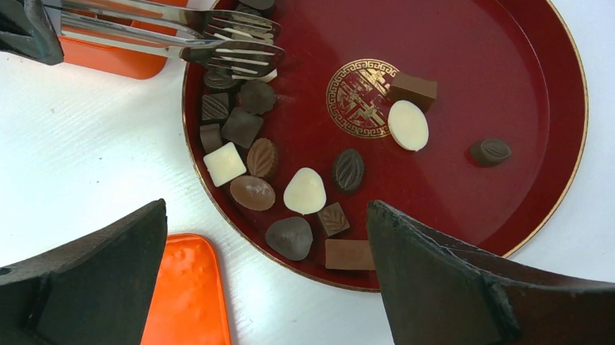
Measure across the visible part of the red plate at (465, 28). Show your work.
True size ≈ 29.3 cm
Edge pixels: (185, 131), (585, 131)
Apparent size = 585 − 185 = 400 px
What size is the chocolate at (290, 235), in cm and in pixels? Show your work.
True size ≈ 3.2 cm
Edge pixels: (273, 224), (309, 248)
Apparent size = √((309 − 273)² + (248 − 224)²) = 43 px
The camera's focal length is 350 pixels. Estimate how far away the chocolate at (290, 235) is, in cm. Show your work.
Distance = focal length × true size ÷ apparent size = 350 × 3.2 ÷ 43 = 26.0 cm
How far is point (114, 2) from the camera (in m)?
0.215
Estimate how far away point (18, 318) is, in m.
0.061
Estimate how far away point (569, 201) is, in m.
0.264
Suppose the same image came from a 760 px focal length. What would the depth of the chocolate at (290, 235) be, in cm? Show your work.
Distance = focal length × true size ÷ apparent size = 760 × 3.2 ÷ 43 = 56.6 cm
